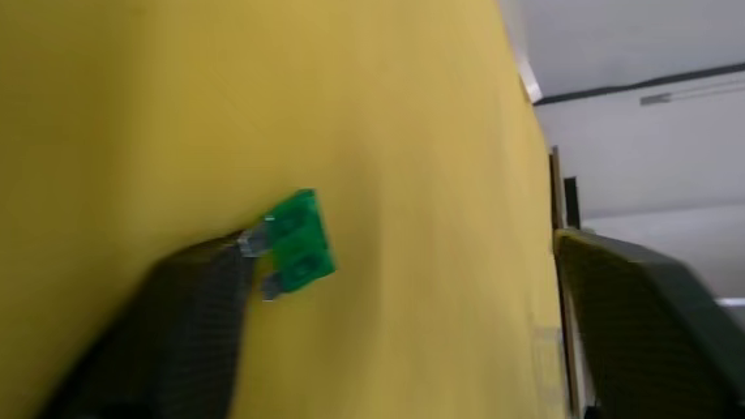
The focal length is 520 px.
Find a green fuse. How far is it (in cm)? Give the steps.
Pixel: (287, 234)
Edge pixels: (273, 209), (308, 283)
Size in the image = √((308 − 273)² + (283 − 209)²) = 82 px
True size ≈ 1.6 cm
Depth = focal length × true size / size in the image = 520 × 1.6 / 82 = 10.1 cm
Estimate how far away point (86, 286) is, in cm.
6.6
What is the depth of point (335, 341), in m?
0.121
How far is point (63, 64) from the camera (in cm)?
7.0
